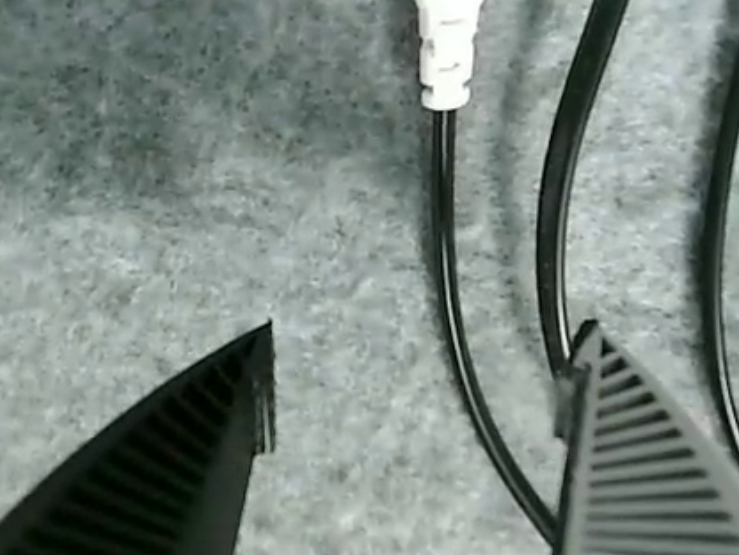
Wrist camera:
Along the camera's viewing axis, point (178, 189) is 141mm out.
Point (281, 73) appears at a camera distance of 136mm.
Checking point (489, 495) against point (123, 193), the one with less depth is point (123, 193).
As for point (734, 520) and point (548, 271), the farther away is point (548, 271).
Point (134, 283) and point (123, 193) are 17mm apart.
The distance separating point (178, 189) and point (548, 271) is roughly 66mm.
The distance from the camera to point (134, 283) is 145mm.
